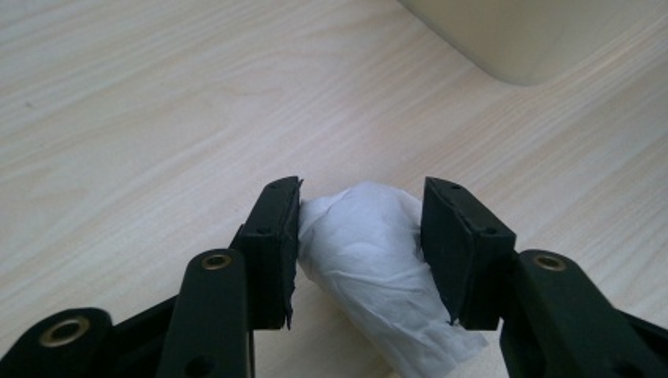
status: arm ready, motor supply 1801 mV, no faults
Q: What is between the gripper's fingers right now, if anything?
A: A crumpled white tissue
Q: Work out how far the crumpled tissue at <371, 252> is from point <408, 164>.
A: 7.3 cm
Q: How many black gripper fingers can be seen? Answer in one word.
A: Two
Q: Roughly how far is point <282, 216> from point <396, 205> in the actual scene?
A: 4.6 cm
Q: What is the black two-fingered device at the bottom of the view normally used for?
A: Gripping and picking up objects
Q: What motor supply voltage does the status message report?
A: 1801 mV
